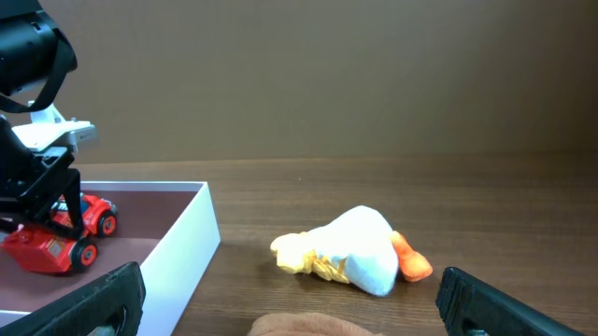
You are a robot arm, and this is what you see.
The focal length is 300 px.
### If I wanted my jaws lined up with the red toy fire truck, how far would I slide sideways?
left 25.6 centimeters

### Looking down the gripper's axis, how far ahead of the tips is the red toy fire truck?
16.9 centimeters

